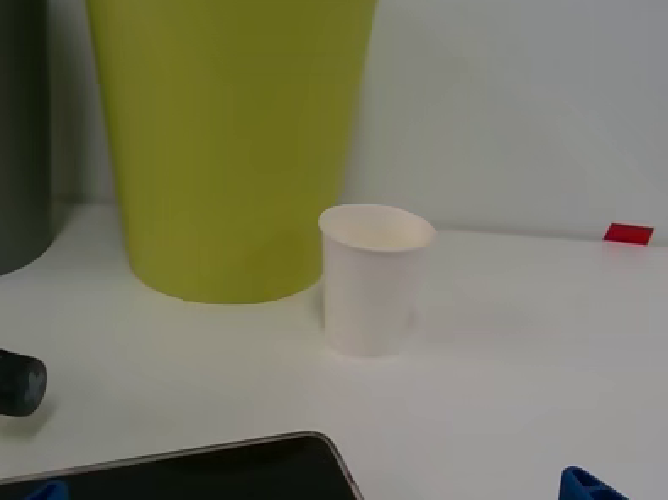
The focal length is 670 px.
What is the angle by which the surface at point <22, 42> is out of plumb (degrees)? 6
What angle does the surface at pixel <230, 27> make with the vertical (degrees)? 10
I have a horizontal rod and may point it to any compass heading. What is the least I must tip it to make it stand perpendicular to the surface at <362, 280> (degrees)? 10
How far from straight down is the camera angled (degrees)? 65
